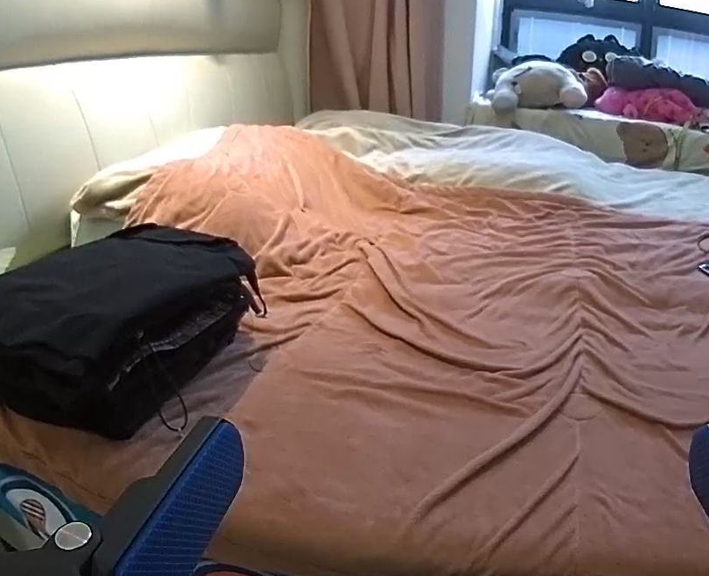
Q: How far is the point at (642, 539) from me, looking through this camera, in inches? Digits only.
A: 14.2
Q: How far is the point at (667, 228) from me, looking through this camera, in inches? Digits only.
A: 42.2
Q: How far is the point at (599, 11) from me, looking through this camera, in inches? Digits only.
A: 85.9
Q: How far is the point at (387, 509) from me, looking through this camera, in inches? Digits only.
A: 16.7
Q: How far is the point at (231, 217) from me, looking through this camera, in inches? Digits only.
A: 35.8
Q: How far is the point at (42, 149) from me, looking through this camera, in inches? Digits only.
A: 34.6
